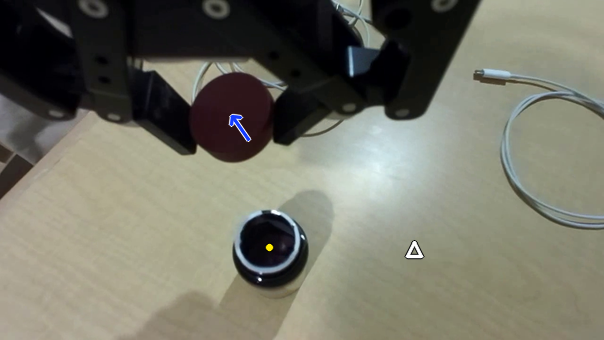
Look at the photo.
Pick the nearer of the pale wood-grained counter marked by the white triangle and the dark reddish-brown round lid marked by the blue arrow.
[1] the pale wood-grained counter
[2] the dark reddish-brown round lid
[2]
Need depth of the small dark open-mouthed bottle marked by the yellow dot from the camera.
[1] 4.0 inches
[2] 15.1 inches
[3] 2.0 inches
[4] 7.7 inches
[4]
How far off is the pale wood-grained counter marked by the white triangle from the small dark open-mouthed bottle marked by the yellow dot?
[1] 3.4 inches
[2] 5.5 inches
[2]
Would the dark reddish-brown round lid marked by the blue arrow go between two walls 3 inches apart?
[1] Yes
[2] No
[1]
